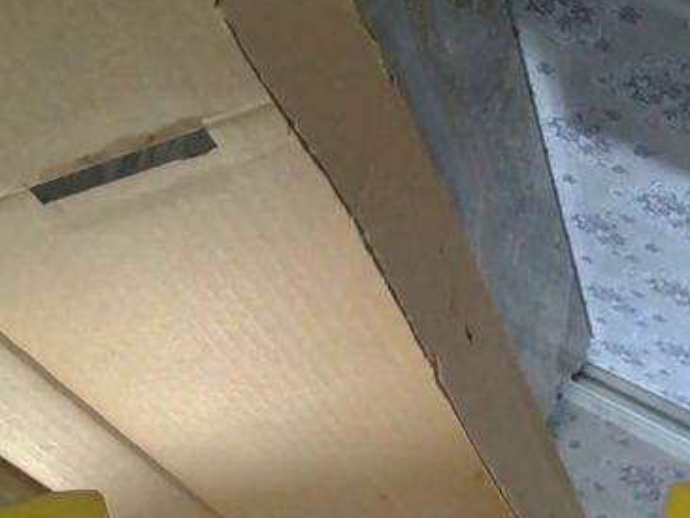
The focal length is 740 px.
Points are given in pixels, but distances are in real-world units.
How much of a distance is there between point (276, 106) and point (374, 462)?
0.172 meters

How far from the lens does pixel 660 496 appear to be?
0.780 meters

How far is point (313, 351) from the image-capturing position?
9.83 inches

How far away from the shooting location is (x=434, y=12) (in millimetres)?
408

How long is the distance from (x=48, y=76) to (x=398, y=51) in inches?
9.65

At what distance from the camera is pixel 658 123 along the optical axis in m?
0.460

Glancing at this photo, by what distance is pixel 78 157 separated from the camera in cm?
20.3

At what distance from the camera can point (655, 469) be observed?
799 millimetres

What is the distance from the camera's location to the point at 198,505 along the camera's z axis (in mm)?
345

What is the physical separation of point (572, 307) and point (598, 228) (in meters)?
0.130

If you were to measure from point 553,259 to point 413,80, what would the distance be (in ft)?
0.937

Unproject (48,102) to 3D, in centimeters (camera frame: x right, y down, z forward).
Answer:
(-7.7, -4.1, 19.3)

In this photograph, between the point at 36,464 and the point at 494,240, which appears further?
the point at 494,240

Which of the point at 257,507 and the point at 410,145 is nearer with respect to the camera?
the point at 410,145

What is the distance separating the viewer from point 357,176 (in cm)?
20.4

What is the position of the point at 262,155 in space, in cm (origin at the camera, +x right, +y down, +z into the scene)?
(-2.1, -2.7, 19.5)

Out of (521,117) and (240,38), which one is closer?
(240,38)

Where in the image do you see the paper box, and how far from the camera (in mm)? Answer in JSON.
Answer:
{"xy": [193, 304], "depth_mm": 239}
